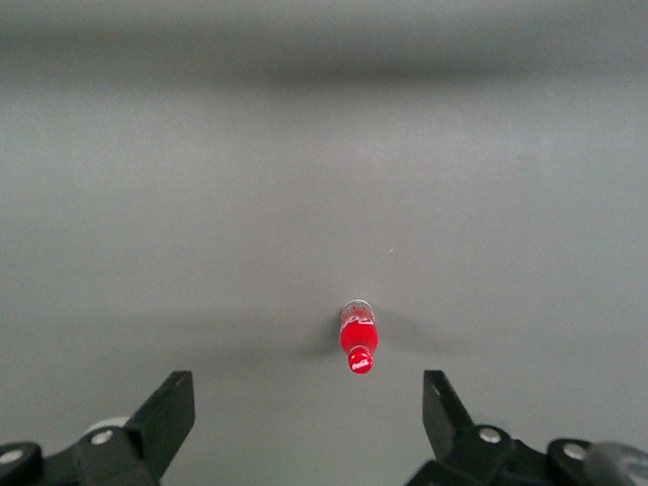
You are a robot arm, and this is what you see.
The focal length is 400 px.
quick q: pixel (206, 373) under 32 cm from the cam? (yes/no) No
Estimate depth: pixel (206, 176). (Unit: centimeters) About 61 cm.
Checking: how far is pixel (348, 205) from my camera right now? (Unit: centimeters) 61 cm.
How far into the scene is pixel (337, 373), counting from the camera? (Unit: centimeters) I'd say 65 cm.
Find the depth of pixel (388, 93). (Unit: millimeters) Its depth is about 592 mm.
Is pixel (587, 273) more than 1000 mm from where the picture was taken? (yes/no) No
